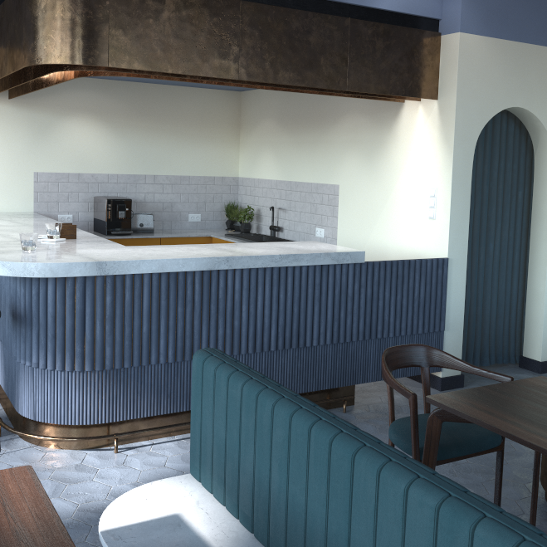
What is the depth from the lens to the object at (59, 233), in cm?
508.3
